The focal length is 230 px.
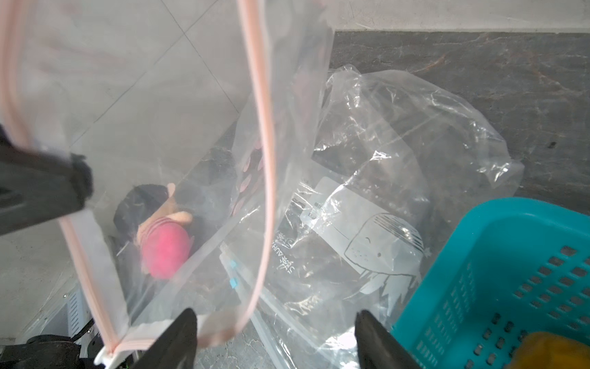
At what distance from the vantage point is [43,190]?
0.071 metres

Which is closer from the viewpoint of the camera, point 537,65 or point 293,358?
point 293,358

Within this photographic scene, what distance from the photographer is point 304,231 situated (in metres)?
0.329

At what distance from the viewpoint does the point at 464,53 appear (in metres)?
0.381

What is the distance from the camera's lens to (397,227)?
0.258m

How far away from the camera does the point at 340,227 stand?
0.302 meters

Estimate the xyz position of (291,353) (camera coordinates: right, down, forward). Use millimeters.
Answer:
(-5, 179, 260)

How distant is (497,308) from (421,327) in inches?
4.88

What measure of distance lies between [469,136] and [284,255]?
249 mm

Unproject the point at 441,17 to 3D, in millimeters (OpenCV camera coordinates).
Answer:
(261, -280, 438)

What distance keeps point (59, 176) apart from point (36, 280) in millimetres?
655

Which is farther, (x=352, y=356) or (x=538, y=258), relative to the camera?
(x=352, y=356)

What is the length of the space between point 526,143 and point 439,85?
0.457 feet

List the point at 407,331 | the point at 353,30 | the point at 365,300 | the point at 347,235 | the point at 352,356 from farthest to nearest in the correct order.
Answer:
the point at 353,30
the point at 347,235
the point at 365,300
the point at 352,356
the point at 407,331

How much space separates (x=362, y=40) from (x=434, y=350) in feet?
1.701

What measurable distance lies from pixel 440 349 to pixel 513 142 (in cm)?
23.6

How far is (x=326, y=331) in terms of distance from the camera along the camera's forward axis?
259 millimetres

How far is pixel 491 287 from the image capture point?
0.703 ft

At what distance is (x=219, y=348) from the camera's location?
292mm

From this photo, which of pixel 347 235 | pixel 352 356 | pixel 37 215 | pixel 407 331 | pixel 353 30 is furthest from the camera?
pixel 353 30

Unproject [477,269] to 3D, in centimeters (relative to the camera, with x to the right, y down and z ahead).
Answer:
(14.0, 6.1, 18.8)

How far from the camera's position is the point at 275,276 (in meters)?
0.313

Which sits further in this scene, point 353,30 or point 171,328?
point 353,30
